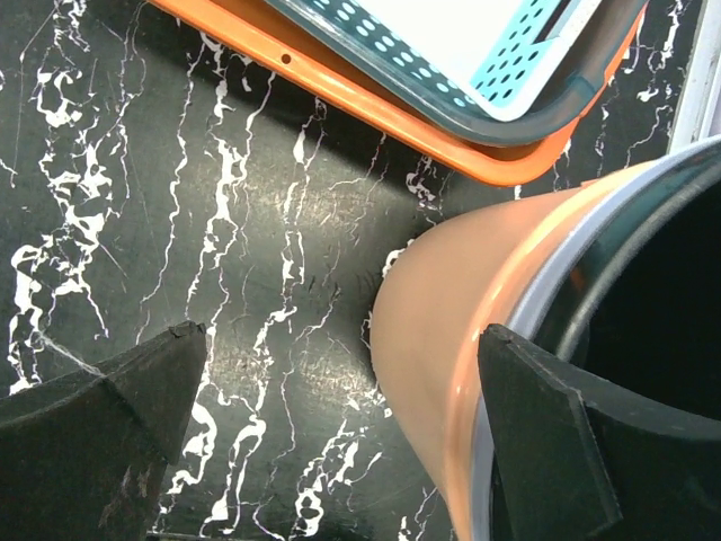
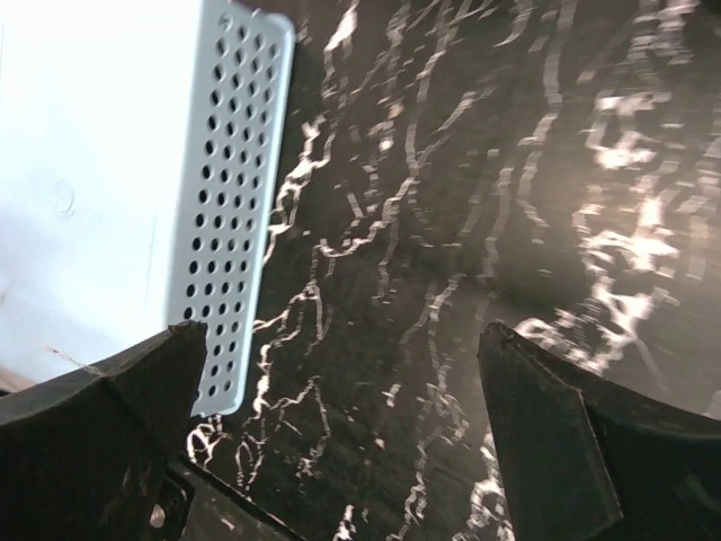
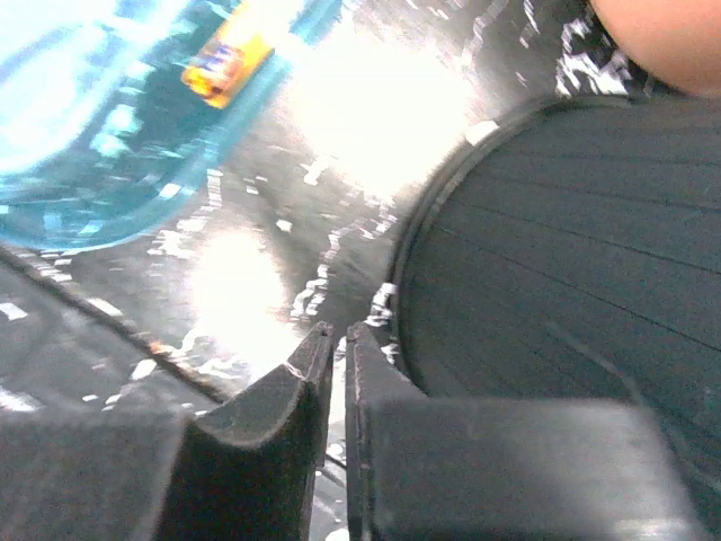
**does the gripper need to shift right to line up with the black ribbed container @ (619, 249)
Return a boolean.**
true

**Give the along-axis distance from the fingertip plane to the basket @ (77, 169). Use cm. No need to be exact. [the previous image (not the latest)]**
17 centimeters

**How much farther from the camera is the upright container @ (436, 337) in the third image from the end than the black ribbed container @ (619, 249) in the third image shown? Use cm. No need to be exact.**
11 centimeters

